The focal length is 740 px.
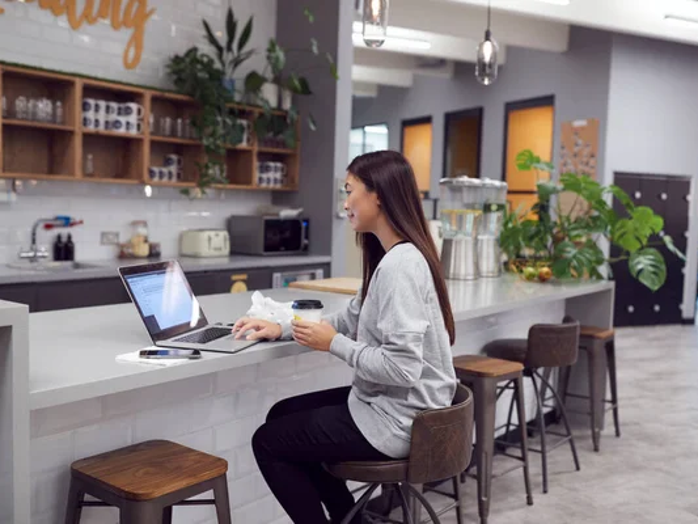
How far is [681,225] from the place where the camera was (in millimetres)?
8611

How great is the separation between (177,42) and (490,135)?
16.0 ft

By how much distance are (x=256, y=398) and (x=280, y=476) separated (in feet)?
1.94

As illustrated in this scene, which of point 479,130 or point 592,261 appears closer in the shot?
point 592,261

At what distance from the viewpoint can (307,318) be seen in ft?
7.51

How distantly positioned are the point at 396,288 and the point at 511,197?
7.75m

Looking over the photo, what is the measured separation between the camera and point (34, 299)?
4008 millimetres

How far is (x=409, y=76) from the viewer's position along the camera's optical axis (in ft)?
35.1

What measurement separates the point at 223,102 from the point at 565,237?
252 centimetres

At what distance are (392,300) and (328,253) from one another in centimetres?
405

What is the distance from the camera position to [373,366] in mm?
1925

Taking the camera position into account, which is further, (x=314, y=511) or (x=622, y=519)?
(x=622, y=519)

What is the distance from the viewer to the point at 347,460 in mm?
2031

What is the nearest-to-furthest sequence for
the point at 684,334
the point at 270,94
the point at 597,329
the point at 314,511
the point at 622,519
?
the point at 314,511 → the point at 622,519 → the point at 597,329 → the point at 270,94 → the point at 684,334

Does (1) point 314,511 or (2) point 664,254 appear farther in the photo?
(2) point 664,254

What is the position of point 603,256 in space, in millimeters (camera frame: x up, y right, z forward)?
(37, 1593, 4632)

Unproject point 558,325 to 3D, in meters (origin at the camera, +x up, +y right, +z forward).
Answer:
(-0.31, 1.04, 3.66)

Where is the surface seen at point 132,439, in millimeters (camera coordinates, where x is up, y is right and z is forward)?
(-523, -637, 2171)

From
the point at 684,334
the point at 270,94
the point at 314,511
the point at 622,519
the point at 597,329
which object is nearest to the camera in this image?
the point at 314,511

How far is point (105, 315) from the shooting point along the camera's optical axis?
8.39 feet

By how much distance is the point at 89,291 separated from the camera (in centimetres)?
427

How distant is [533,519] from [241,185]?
3439 millimetres

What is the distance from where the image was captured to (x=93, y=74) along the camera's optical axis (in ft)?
16.5
